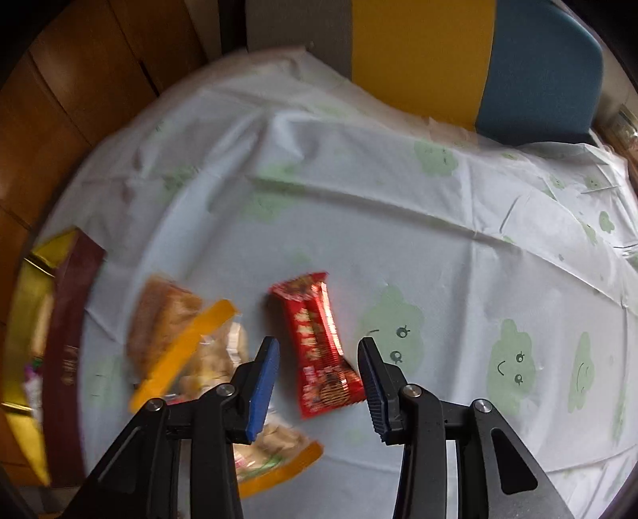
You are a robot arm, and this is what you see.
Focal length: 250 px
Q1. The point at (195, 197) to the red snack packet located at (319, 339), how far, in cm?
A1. 16.5 centimetres or so.

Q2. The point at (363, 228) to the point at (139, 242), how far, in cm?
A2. 19.9 centimetres or so.

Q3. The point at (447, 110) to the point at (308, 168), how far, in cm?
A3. 60.4 centimetres or so.

